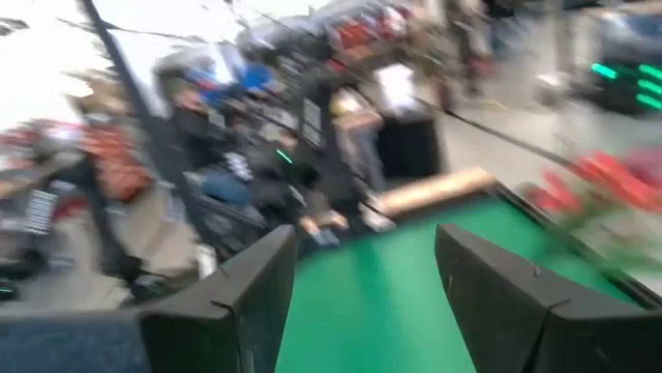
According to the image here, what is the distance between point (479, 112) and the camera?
364.0cm

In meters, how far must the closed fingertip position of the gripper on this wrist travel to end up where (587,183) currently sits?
0.348

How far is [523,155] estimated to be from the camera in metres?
2.568

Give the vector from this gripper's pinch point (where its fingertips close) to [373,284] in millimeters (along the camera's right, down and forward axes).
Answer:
(77, 178, 547)

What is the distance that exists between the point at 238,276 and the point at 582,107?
379.1 centimetres

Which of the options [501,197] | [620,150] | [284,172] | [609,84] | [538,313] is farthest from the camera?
[609,84]

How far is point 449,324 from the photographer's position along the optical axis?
524mm

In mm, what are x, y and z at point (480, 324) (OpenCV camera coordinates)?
(36, 34, 80)

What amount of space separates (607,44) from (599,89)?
0.372 meters

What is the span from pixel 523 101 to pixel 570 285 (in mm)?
4070

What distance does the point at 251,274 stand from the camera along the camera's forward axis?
7.0 centimetres

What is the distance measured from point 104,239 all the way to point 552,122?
3323mm

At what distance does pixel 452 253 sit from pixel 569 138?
311.8 cm

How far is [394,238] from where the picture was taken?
0.767m

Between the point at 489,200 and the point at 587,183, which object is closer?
the point at 587,183

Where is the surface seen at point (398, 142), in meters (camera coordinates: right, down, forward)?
(0.512, -0.303, 2.479)

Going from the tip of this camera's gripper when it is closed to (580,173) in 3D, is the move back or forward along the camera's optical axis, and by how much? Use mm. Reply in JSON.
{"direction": "forward", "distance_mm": 237}

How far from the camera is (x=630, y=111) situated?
8.932 feet

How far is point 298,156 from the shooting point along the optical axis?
58.9 centimetres

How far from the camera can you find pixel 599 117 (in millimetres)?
2719

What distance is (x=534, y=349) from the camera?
0.062 meters

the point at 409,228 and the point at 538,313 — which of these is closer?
the point at 538,313

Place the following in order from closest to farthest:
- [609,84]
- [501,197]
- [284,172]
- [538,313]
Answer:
[538,313], [284,172], [501,197], [609,84]

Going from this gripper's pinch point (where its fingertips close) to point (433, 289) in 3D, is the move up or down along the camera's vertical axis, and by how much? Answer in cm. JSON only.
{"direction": "down", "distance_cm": 17.1}

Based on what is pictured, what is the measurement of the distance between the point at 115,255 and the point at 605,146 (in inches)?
115.15

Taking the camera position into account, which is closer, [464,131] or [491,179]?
[491,179]

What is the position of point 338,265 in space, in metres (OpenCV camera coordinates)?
(0.021, 0.182, 0.746)
